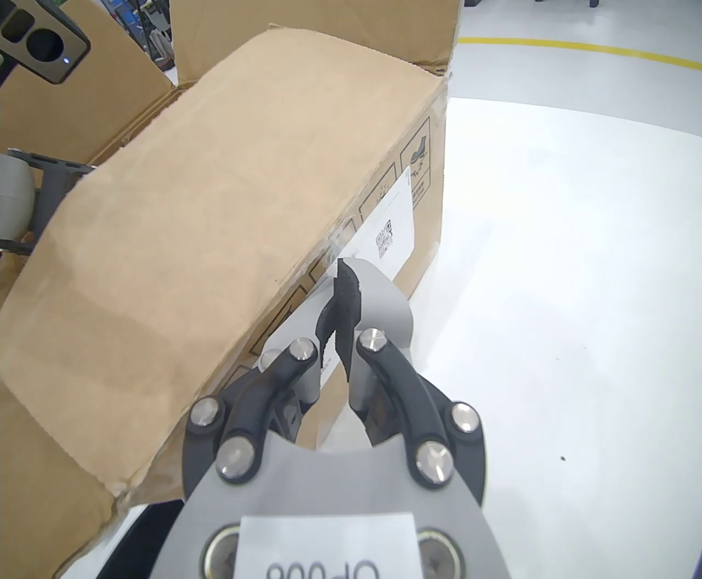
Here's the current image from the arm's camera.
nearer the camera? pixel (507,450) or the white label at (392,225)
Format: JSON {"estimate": "white label at (392,225)"}
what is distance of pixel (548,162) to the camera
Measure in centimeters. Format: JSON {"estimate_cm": 27.8}
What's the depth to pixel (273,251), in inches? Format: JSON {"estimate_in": 4.3}
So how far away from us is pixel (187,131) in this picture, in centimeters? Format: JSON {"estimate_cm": 13.1}
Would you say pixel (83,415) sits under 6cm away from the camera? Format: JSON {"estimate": false}
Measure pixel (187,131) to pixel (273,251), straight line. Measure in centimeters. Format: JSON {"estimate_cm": 8.4}
